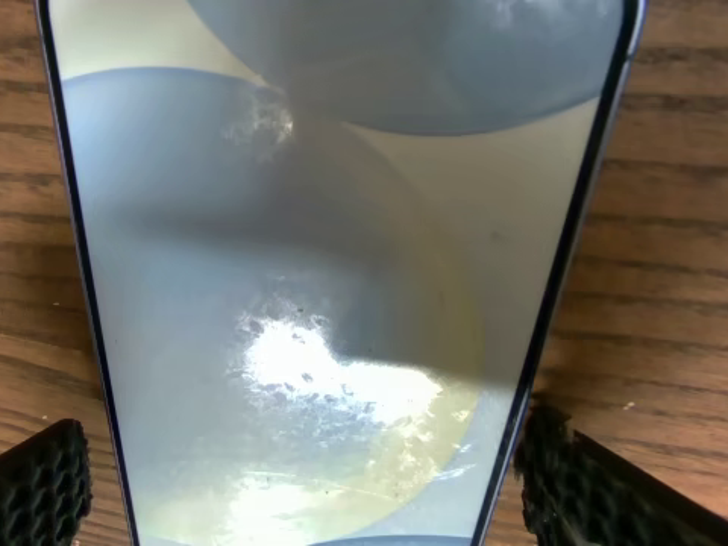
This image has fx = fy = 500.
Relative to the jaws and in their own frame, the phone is 0.7cm right, 5.6cm up and 0.4cm forward.
